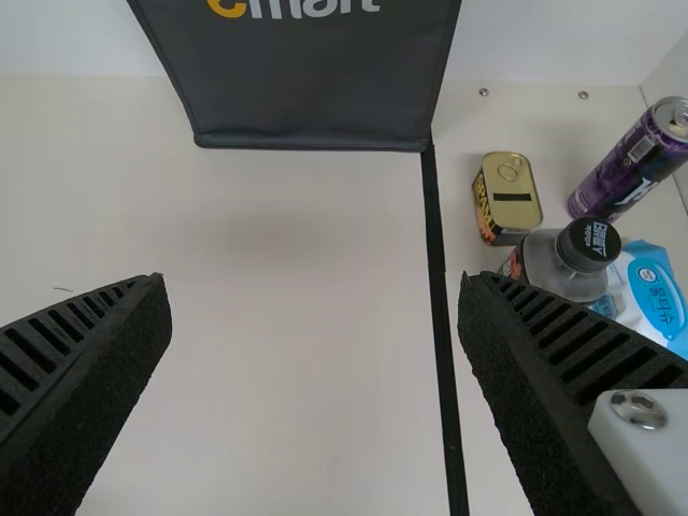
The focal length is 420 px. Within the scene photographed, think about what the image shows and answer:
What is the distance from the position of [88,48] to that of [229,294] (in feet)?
1.319

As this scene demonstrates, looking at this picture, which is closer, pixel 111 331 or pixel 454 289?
pixel 111 331

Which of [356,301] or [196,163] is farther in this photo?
[196,163]

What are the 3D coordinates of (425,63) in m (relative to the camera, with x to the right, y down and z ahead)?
(0.083, -0.201, 0.436)

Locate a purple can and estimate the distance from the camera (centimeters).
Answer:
(633, 160), 41.0 centimeters

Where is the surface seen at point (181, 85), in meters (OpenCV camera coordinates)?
(-0.181, -0.191, 0.465)

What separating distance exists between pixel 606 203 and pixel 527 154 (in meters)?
0.128

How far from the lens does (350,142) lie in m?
0.541

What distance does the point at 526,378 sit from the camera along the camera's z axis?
75mm

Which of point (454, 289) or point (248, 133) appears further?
point (248, 133)

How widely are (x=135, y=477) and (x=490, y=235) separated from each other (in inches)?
17.06

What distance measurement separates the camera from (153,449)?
39.4 centimetres

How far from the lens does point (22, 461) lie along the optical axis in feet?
0.203

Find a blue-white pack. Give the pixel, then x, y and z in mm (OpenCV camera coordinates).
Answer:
(653, 296), at (304, 38, 412)

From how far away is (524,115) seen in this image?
0.587 m

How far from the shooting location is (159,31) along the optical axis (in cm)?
40.3

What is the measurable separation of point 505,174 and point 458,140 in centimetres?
10.7

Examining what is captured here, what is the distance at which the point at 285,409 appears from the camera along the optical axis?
0.413 m

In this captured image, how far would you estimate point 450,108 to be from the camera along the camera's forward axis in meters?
0.589
